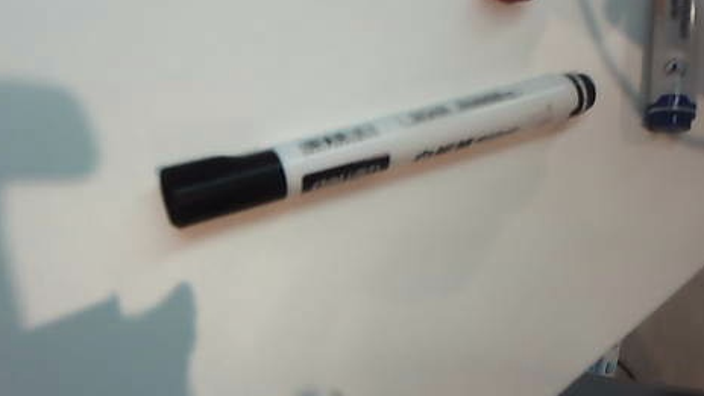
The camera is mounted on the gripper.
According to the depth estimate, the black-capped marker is 19.5cm from the camera.
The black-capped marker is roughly 1.5cm across.
